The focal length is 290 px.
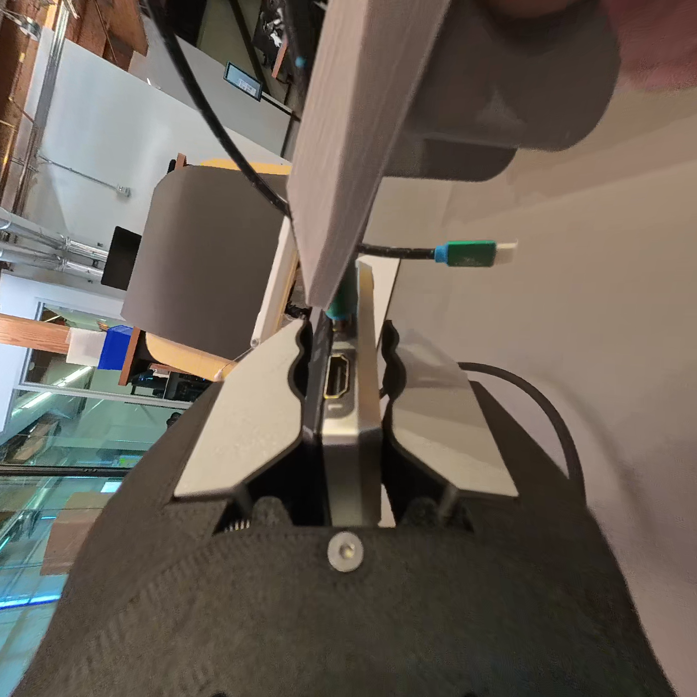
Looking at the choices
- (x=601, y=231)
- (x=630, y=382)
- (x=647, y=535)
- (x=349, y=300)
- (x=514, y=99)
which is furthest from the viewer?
(x=601, y=231)

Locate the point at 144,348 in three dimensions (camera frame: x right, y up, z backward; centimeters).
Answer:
(-108.1, -0.1, -155.0)

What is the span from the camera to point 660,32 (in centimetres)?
5.9

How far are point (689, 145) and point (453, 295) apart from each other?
0.199 metres

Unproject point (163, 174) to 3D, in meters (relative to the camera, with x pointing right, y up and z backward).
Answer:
(-2.432, 2.294, -3.845)

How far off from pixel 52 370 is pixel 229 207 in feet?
18.296

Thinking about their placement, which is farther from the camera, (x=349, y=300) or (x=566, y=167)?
(x=566, y=167)

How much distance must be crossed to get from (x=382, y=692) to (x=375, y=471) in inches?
1.50

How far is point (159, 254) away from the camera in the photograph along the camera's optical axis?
1.686ft

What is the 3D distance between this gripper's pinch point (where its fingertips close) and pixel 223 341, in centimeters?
35.1

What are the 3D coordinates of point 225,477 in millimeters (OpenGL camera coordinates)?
(-27, -28, -64)

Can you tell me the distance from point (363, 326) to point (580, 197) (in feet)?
0.903

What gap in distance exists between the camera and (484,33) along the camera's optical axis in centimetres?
5.1

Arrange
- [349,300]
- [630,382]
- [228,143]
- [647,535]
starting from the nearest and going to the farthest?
[349,300], [228,143], [647,535], [630,382]

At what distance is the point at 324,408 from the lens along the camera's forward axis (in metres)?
0.071

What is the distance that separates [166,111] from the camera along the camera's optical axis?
12.391 ft

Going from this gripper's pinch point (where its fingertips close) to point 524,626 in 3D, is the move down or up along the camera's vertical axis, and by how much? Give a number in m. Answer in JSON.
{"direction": "down", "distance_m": 0.050}

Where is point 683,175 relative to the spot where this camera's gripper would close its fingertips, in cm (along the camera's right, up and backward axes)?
(22.3, 10.5, -5.2)

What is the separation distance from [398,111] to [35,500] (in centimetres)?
602.6

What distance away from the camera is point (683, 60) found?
0.064 meters

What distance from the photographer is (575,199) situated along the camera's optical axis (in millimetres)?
252

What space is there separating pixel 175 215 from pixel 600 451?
628mm

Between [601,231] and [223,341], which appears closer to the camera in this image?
[601,231]

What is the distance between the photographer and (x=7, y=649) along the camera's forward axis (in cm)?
362.4

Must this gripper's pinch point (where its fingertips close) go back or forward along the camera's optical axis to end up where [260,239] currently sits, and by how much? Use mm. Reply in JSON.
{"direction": "forward", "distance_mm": 291}

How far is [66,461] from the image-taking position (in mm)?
4482

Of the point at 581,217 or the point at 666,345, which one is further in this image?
the point at 581,217
